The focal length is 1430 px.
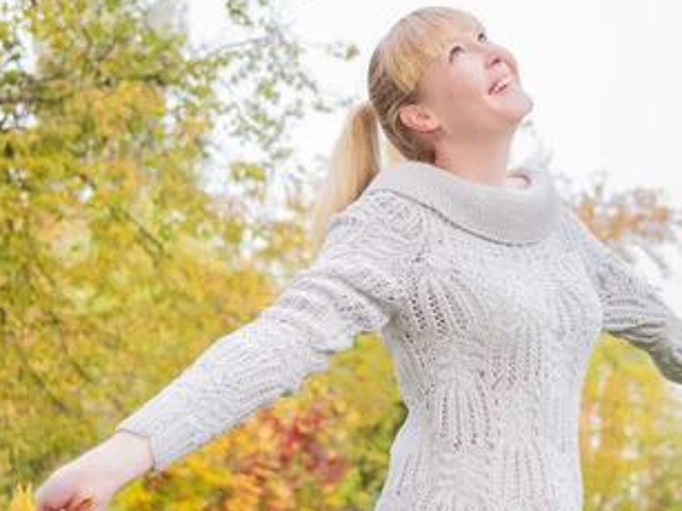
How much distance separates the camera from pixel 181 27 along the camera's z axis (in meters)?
10.8

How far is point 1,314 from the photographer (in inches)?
360

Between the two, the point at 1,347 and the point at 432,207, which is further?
the point at 1,347

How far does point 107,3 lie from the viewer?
9615 millimetres

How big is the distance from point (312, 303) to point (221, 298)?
7.38m

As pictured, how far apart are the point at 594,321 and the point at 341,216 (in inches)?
18.7

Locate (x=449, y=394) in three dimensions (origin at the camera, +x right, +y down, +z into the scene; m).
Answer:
(0.17, 0.21, 2.18)

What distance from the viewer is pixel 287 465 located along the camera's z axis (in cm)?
1099

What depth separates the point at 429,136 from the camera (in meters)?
2.43

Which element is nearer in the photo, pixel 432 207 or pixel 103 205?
pixel 432 207

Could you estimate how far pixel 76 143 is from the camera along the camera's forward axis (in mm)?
8998

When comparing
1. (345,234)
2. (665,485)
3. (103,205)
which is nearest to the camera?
(345,234)

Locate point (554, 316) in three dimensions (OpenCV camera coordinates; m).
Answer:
(0.34, 0.10, 2.28)

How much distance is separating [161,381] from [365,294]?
25.7 feet

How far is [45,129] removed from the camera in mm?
8857

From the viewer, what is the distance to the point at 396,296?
2179mm

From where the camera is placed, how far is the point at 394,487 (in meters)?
2.20

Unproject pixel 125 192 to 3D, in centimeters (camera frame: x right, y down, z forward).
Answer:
(-132, -39, 889)

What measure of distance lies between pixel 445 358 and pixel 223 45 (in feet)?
25.4

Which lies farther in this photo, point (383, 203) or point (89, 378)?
point (89, 378)

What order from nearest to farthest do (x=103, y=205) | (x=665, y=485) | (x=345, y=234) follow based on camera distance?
(x=345, y=234)
(x=103, y=205)
(x=665, y=485)

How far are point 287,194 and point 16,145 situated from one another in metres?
1.78

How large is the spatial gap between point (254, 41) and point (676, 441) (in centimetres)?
1035
